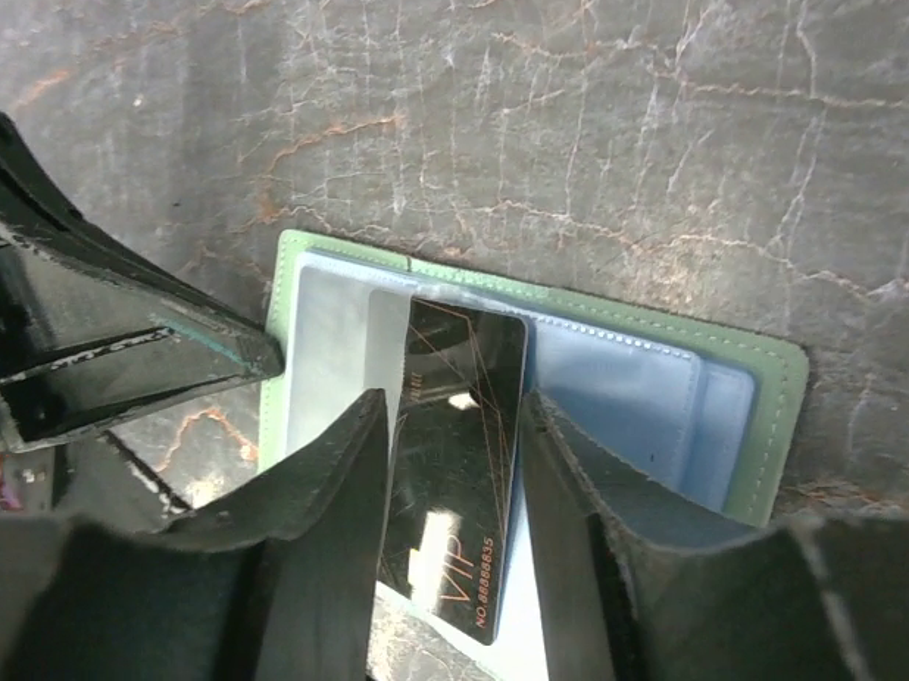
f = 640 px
Prompt: What is the Euclidean distance from the gripper fingertips to the black VIP card at 453,452? No need to be exact.
Response: Something like 2 cm.

